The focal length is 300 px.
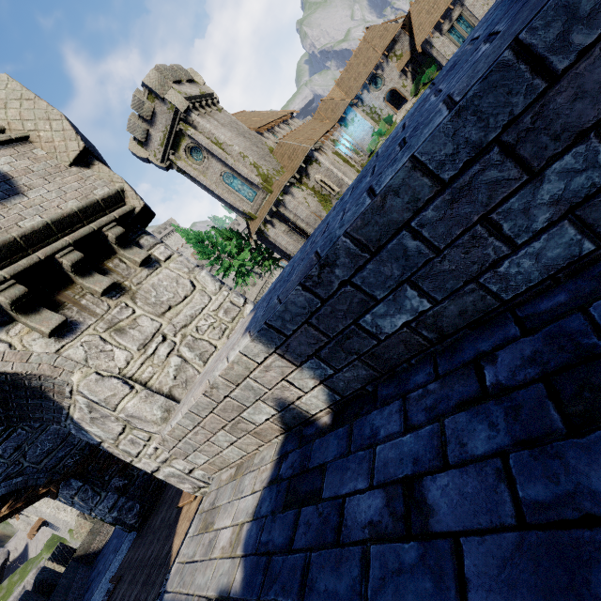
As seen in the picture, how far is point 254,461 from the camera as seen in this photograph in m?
3.53

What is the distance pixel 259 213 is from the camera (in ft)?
101

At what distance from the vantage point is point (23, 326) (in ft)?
14.1

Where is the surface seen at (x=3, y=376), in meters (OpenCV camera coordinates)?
(-3.87, 0.98, 3.91)

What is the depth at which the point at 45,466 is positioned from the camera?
9344 millimetres

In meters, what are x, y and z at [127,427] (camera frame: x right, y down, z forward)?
(-2.68, 1.97, 4.66)

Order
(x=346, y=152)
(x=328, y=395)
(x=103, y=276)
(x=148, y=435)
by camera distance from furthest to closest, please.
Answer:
(x=346, y=152)
(x=103, y=276)
(x=148, y=435)
(x=328, y=395)

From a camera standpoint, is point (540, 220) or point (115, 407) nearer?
point (540, 220)

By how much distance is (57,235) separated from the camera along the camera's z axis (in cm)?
496

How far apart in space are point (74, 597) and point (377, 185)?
1816 centimetres

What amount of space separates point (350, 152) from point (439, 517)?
39.0m

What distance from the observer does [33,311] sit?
14.3ft

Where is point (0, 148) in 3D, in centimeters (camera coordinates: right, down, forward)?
(-518, -262, 519)

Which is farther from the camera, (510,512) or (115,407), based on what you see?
(115,407)

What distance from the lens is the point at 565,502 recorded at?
3.30ft

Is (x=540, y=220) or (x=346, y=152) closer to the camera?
(x=540, y=220)

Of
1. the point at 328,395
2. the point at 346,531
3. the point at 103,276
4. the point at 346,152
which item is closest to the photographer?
the point at 346,531

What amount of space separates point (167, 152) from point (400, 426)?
111 feet

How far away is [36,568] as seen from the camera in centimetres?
5216

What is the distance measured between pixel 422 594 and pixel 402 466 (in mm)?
534

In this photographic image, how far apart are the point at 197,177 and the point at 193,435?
101ft

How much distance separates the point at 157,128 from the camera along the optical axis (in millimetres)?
27703

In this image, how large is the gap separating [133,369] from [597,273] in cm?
538
